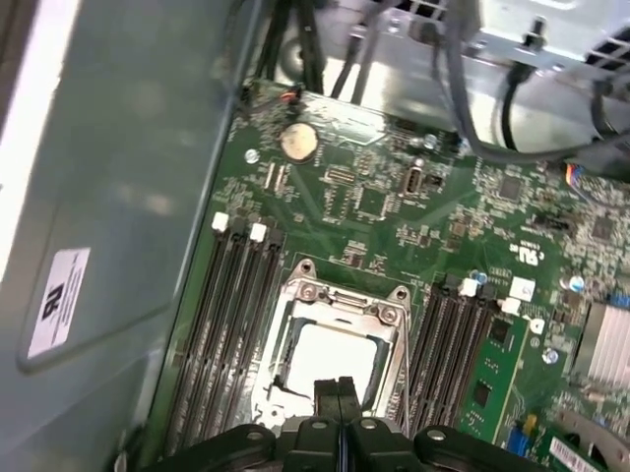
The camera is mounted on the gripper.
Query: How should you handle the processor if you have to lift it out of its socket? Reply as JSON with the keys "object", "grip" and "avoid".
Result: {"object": "processor", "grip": "hold it gently by its edges after the retaining frame is opened, and lift straight up", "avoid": "touching the contacts underneath or bending the socket pins"}
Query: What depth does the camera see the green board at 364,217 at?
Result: 22.1 cm.
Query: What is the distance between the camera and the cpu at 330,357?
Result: 21.2 cm.
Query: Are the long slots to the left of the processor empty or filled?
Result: They look empty
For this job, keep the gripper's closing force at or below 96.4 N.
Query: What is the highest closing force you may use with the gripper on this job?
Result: The highest closing force I may use is 96.4 N.
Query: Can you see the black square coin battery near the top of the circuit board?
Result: The coin-shaped part near the top of the board is round and pale, not black and square.
